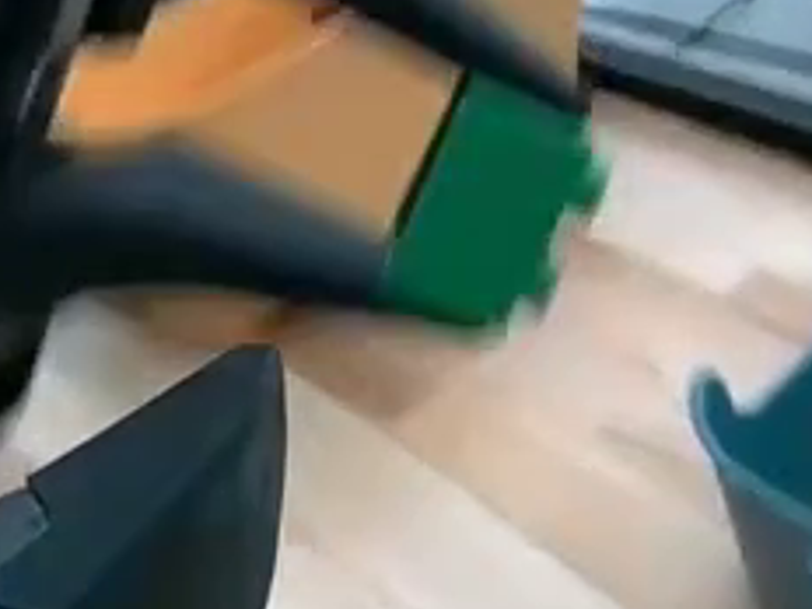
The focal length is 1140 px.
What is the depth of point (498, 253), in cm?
15.7
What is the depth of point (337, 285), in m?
0.158
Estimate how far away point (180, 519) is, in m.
0.077
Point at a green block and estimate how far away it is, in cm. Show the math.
Pixel: (512, 176)
Endpoints: (451, 320), (547, 106)
Size in pixels = √((547 − 451)² + (320 − 106)²) = 235 px
True size ≈ 3.3 cm
Depth = focal length × true size ÷ size in pixels = 1140 × 3.3 ÷ 235 = 16.0 cm
